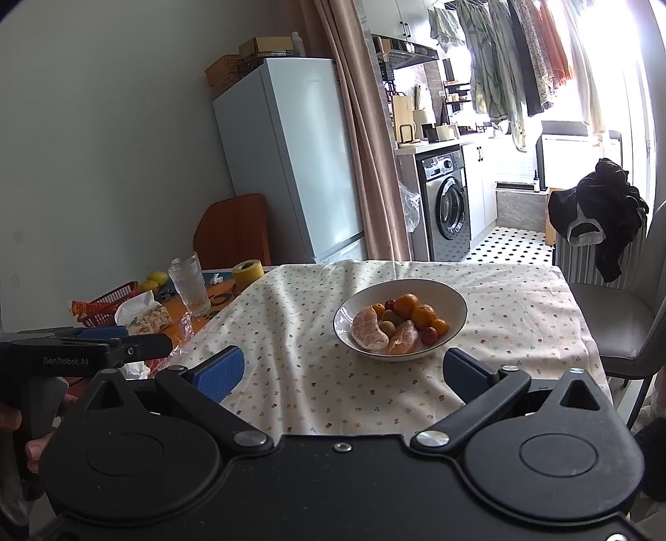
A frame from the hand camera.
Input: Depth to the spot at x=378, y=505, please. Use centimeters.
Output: 4.0 centimeters, roughly.
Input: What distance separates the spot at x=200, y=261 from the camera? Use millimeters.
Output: Its depth is about 1422 millimeters.
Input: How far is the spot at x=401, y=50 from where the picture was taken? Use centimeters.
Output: Close to 161.6 centimeters.
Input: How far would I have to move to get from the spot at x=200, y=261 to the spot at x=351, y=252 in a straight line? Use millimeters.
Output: About 747 millimeters, straight-line.
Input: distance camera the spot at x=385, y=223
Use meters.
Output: I'd say 1.470 meters.
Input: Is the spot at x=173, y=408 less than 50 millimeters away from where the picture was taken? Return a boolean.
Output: False
